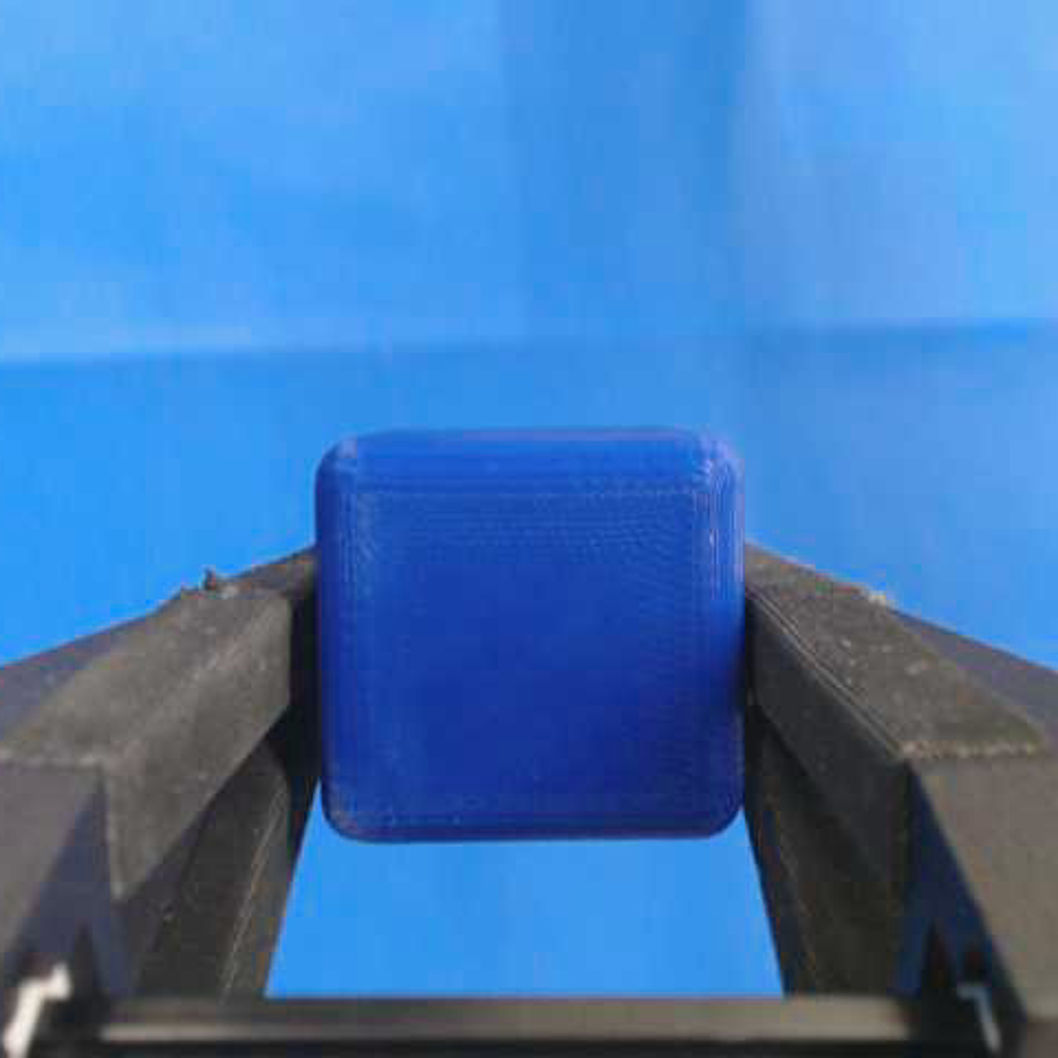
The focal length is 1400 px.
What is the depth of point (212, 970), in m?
0.125
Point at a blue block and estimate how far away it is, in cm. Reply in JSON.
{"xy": [530, 635], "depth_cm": 13.7}
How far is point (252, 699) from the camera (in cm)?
13.1
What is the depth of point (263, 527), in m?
0.349
